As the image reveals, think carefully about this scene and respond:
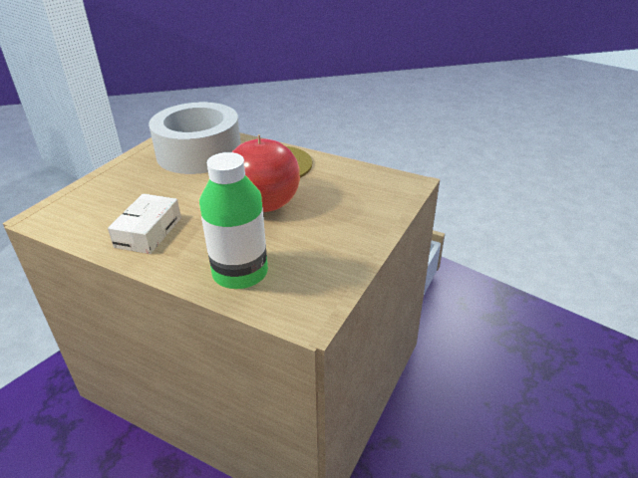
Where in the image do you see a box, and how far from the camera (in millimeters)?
[145,223], 529 millimeters

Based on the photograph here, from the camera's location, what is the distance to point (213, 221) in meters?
0.45

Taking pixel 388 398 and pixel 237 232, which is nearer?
pixel 237 232

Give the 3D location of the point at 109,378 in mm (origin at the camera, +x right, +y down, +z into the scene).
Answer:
(-262, 175, 663)

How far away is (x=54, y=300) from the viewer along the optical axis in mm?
613

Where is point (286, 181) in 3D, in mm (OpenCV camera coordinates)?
(-34, -60, 551)

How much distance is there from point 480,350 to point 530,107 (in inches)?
134.76

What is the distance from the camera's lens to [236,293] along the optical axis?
0.48m

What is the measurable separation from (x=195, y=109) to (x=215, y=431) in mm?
408

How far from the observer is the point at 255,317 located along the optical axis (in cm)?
45.8

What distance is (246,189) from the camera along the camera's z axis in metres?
0.45

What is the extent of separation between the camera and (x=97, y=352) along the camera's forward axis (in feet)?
2.08

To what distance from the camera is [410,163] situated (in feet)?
10.31

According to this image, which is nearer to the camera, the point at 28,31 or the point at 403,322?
the point at 403,322

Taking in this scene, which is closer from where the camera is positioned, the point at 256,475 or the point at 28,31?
the point at 256,475

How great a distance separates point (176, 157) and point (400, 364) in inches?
16.07

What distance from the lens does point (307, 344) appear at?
0.43 m

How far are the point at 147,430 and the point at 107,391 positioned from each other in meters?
0.07
